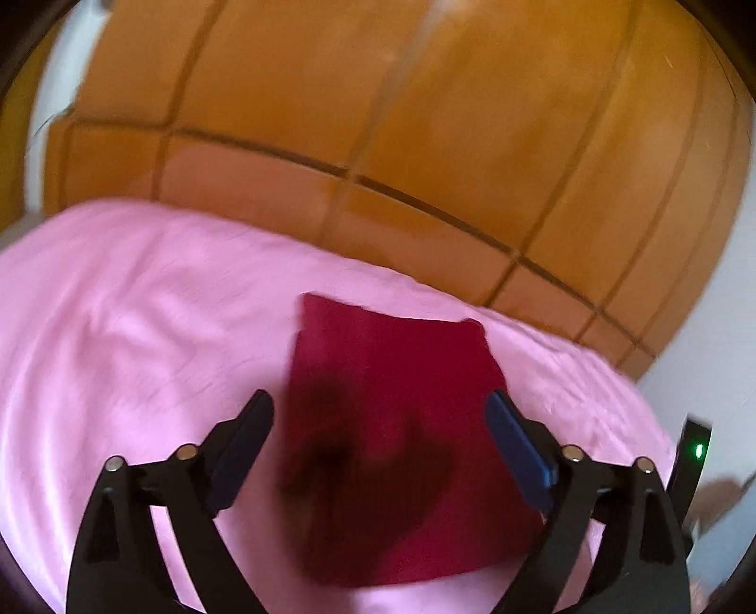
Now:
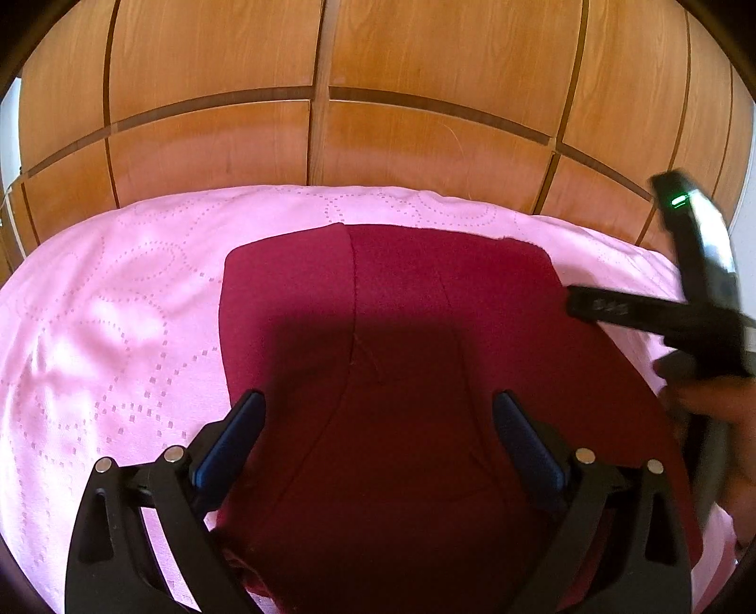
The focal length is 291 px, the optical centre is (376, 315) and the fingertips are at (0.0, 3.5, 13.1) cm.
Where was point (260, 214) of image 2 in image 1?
[288, 266]
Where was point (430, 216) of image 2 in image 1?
[404, 300]
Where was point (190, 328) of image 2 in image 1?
[242, 339]
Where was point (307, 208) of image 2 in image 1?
[321, 273]
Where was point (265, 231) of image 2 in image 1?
[292, 282]
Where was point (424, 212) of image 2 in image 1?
[400, 296]
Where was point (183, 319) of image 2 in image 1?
[236, 331]
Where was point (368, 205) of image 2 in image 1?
[363, 282]
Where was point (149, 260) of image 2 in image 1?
[203, 274]
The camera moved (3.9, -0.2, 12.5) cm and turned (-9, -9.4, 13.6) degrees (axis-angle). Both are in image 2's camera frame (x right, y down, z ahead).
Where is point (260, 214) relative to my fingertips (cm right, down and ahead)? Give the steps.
Same point in image 1: (288, 266)
Lens distortion: too large to triangulate
Depth by eye: about 27.0 cm
Right of the camera: about -12.0 cm
Down from the camera: about -10.4 cm
Offset = (right, down, depth) - fingertips = (-12.0, -10.4, 27.0) - (0.0, 3.5, 13.1) = (-12.0, -13.9, 13.9) cm
Between the fingers? no
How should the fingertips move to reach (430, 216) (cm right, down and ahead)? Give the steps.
Same point in image 1: (404, 300)
Lens distortion: too large to triangulate
Depth by eye: about 30.7 cm
Right of the camera: about 6.0 cm
Down from the camera: about -11.0 cm
Offset = (right, down, depth) - fingertips = (6.0, -11.0, 30.7) - (0.0, 3.5, 13.1) = (6.0, -14.5, 17.6) cm
Between the fingers? no
